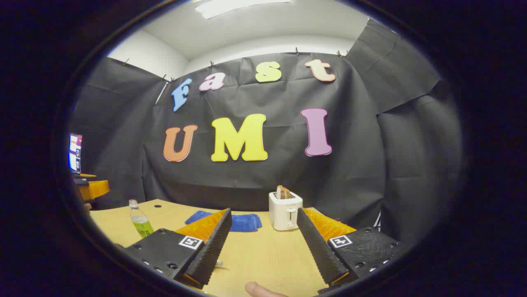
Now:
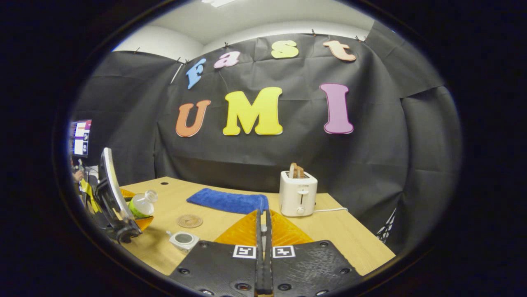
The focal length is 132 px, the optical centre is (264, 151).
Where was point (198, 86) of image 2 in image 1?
[184, 108]
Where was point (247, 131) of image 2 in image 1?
[234, 157]
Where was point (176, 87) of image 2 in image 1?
[161, 108]
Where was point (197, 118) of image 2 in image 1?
[185, 143]
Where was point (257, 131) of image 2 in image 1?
[243, 157]
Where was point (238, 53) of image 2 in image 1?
[223, 75]
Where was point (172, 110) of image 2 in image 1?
[159, 133]
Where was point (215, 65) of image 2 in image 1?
[200, 87]
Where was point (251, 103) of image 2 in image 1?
[237, 130]
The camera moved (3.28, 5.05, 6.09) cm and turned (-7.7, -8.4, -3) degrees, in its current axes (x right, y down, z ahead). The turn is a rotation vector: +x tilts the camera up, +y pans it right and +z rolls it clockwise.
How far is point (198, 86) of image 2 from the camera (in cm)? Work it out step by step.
Match in image 1: (184, 108)
Lens distortion: too large to triangulate
Depth ≈ 82.3 cm
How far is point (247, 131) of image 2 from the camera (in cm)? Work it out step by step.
Match in image 1: (234, 157)
Lens distortion: small
Corrected for the turn = (234, 157) rotated by (7.7, 8.4, 3) degrees = (254, 138)
Shift in x = 254 − 247 = 7 px, too small to triangulate
Depth ≈ 70.6 cm
